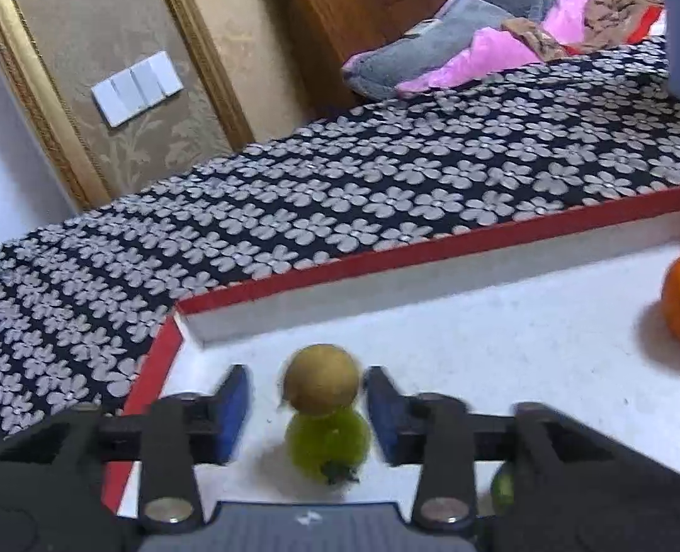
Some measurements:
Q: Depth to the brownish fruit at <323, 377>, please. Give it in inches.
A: 6 in
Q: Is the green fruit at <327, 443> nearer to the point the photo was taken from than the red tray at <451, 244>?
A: Yes
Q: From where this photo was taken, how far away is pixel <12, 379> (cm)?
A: 31 cm
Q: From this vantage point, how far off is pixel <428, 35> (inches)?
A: 42 in
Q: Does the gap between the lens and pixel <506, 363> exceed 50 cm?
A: No
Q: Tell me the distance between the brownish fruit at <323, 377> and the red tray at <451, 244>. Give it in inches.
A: 4 in
